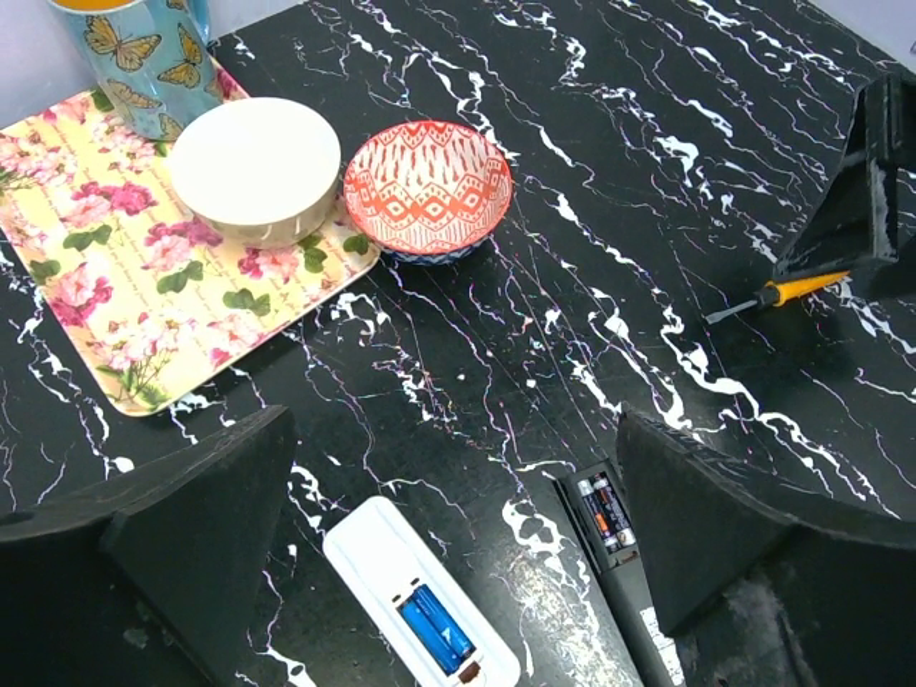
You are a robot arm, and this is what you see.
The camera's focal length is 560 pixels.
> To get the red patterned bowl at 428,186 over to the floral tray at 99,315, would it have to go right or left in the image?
left
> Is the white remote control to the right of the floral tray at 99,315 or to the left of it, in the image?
right
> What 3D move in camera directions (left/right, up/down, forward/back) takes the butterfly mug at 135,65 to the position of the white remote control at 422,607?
right 21.1 centimeters; down 34.8 centimeters; back 8.2 centimeters
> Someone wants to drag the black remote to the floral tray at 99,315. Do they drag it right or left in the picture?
left
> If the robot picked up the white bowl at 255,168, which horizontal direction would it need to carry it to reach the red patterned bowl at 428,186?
right
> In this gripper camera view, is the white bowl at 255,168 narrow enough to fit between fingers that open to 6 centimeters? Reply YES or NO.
NO
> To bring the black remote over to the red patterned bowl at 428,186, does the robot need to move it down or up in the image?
up
